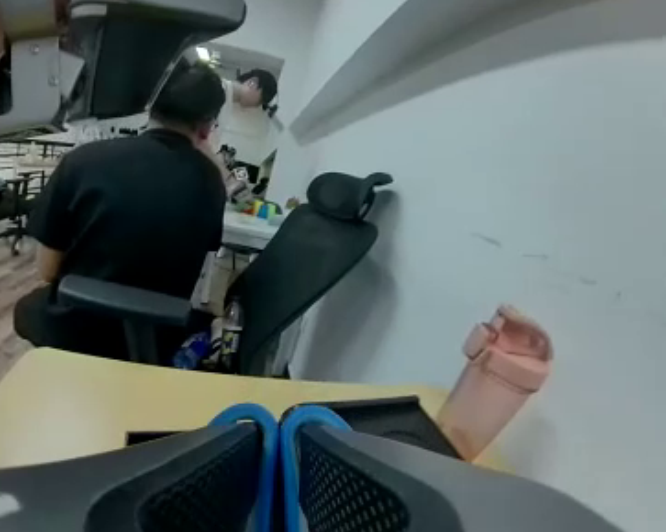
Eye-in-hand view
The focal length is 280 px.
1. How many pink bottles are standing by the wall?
There is one pink bottle by the wall.
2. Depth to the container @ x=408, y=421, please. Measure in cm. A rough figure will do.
approx. 23 cm
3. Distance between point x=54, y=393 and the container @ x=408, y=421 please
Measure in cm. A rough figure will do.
approx. 34 cm
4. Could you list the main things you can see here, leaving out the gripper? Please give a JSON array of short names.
["pink bottle", "table", "black tray", "office chair", "person in black shirt", "white wall"]
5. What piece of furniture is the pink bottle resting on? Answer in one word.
Table
